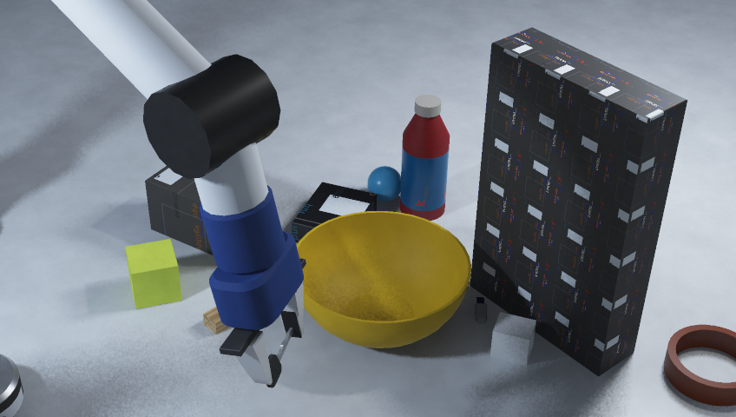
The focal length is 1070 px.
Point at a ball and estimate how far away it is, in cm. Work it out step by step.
Pixel: (384, 183)
Opposite edges: (384, 166), (384, 201)
Apparent span = 201 - 166 = 35 px
True span ≈ 4.2 cm
Depth = focal length · true span / apparent span = 1070 · 4.2 / 35 = 128.4 cm
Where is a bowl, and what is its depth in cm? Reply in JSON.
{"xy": [383, 277], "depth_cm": 116.8}
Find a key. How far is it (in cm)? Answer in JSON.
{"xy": [276, 359], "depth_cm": 88.6}
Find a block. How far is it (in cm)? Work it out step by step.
Pixel: (154, 274)
Opposite edges: (148, 242), (159, 304)
Apparent span = √((159 - 148)² + (304 - 242)²) = 63 px
True span ≈ 6.7 cm
Depth = focal length · true span / apparent span = 1070 · 6.7 / 63 = 113.8 cm
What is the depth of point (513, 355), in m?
1.071
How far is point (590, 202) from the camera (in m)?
0.978
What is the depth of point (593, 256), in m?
1.002
